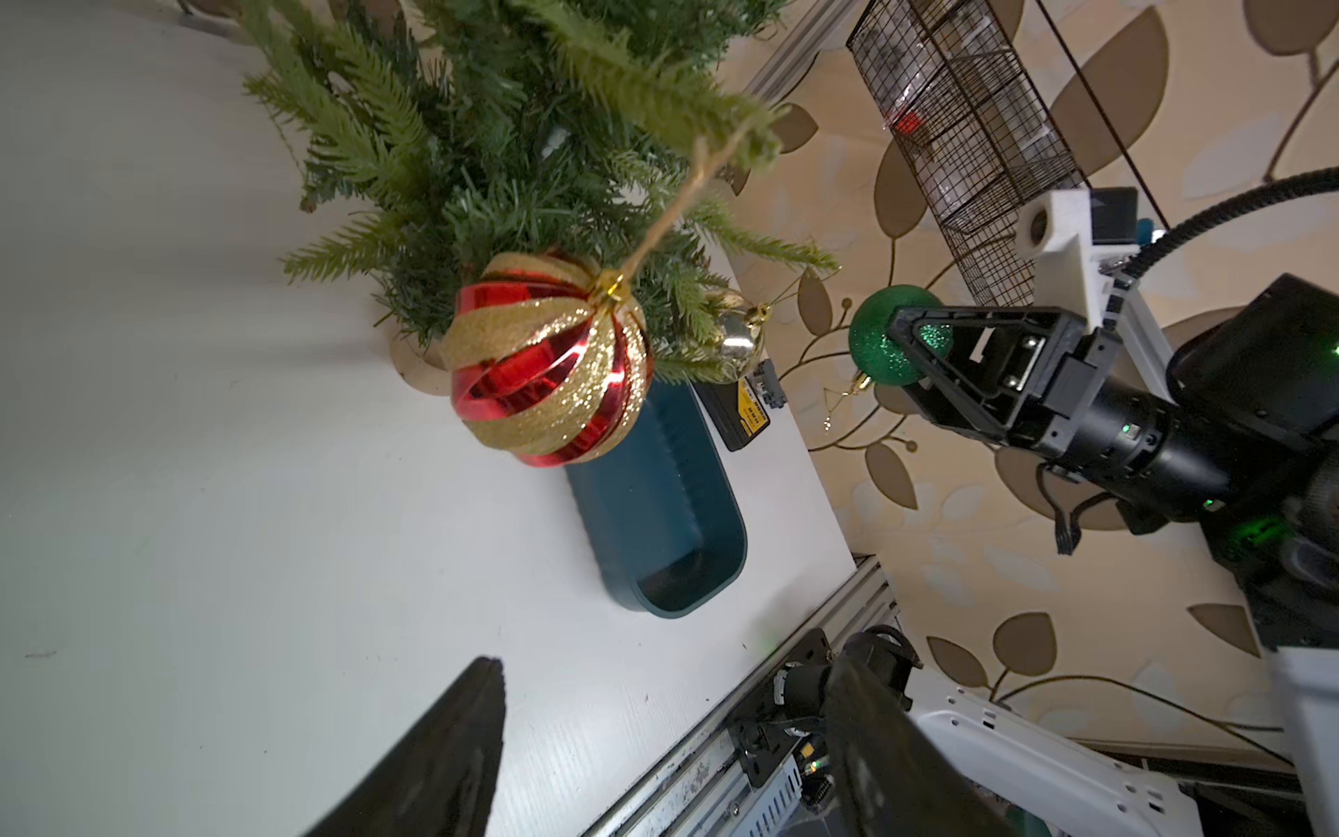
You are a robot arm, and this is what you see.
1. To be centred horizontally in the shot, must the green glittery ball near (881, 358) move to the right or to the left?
left
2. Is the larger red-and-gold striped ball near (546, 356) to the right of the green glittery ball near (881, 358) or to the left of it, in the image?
left
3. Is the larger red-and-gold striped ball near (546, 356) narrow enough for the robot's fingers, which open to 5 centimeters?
No
